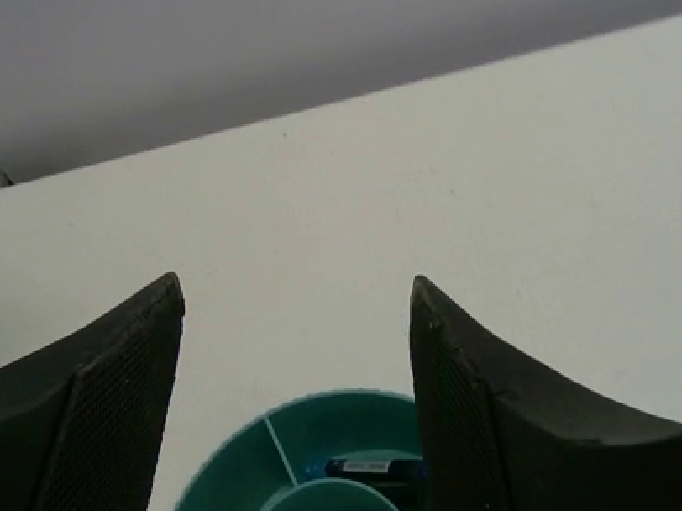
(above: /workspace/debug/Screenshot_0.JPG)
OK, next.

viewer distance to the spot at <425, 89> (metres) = 0.51
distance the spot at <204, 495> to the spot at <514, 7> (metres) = 0.43
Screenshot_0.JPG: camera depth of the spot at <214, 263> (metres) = 0.45
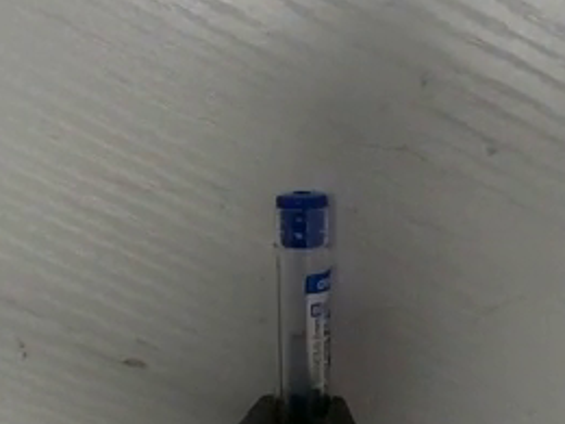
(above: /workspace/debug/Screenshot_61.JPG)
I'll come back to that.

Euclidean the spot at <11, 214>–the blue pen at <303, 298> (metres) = 0.05
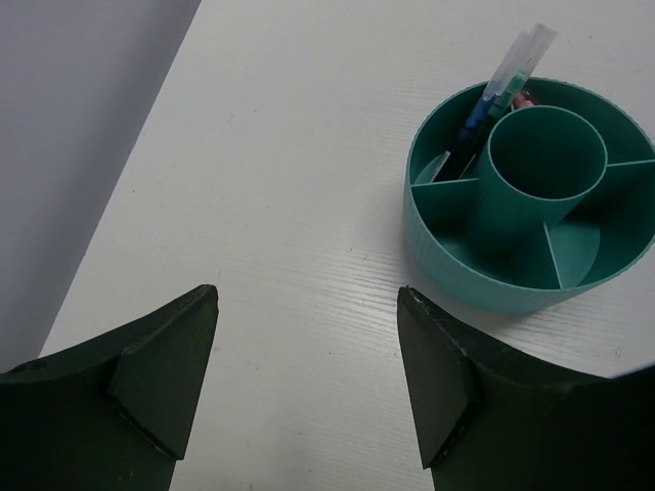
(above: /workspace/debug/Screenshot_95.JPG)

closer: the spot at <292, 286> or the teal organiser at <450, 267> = teal organiser at <450, 267>
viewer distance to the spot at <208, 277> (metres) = 0.35
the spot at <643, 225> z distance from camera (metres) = 0.24
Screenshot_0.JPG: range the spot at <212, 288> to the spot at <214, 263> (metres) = 0.02
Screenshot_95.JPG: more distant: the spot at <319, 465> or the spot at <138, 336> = spot at <319, 465>
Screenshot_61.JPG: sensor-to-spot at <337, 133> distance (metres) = 0.14
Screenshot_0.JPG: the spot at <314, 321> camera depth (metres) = 0.41
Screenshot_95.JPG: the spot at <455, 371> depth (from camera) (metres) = 0.08
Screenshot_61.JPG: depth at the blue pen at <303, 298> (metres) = 0.14
